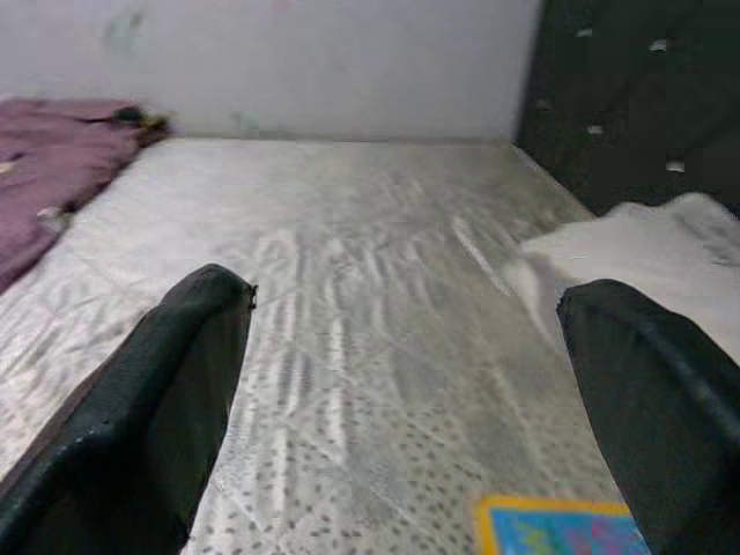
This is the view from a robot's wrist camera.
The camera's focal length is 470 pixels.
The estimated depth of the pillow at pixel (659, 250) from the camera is 60.7 centimetres.
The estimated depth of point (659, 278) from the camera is 56.3 centimetres.
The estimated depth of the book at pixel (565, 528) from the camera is 46.1 centimetres.
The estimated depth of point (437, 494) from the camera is 48.6 centimetres.
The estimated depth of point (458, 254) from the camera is 90.6 centimetres.
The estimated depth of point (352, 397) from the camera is 59.1 centimetres.
